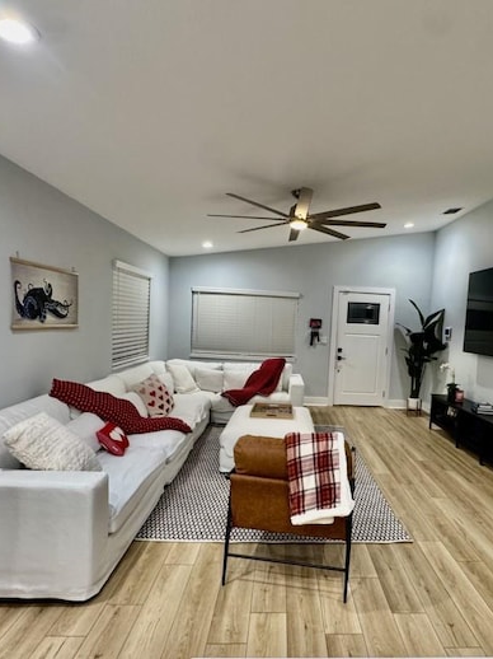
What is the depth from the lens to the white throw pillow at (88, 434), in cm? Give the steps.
Edges: (67, 422), (99, 449)
Real size parallel to the image plane ≈ 31.0 cm
Apparent size = √((99 − 67)² + (449 − 422)²) = 42 px
Focal length ≈ 360 px
Distance from the camera = focal length × real size / apparent size = 360 × 31.0 / 42 = 265.7 cm
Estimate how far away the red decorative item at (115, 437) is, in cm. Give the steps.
Edges: (99, 429), (126, 451)
Real size parallel to the image plane ≈ 26.0 cm
Apparent size = √((126 − 99)² + (451 − 429)²) = 35 px
Distance from the camera = focal length × real size / apparent size = 360 × 26.0 / 35 = 267.4 cm
